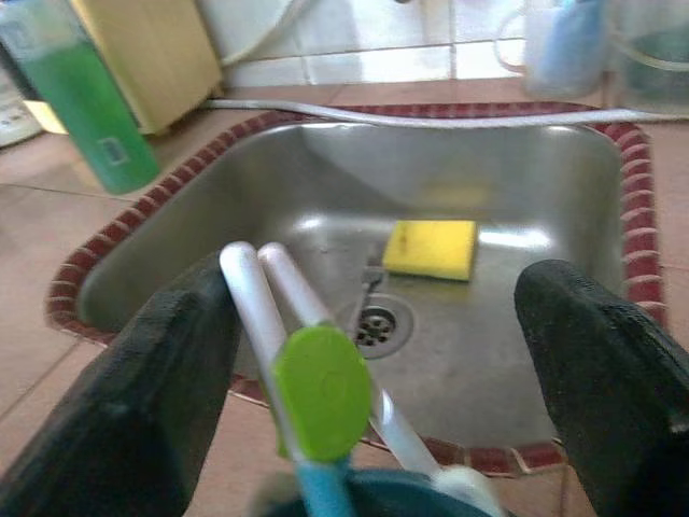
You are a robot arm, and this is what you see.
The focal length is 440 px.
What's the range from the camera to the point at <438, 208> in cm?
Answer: 48.9
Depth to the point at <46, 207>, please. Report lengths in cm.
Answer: 45.2
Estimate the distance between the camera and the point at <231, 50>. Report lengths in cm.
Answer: 57.0
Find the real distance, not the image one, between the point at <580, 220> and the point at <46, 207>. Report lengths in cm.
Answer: 52.9
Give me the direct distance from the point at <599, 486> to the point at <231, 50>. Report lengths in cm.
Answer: 61.6
